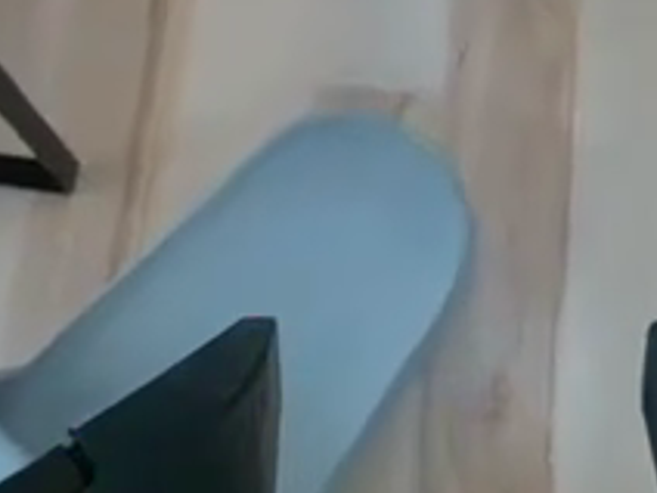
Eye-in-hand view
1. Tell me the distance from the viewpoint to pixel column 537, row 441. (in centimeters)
30.4 cm
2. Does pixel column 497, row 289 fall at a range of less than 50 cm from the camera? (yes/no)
yes
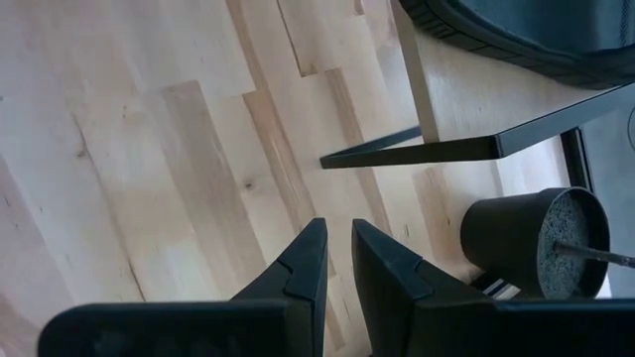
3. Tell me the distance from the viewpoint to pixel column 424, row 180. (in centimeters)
35.2 cm
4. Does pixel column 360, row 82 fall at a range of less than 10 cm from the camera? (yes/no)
no
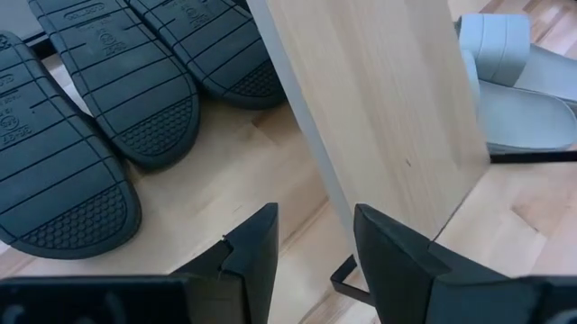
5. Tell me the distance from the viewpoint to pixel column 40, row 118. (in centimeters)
24.3 cm
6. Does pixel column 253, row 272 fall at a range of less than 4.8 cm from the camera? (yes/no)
no
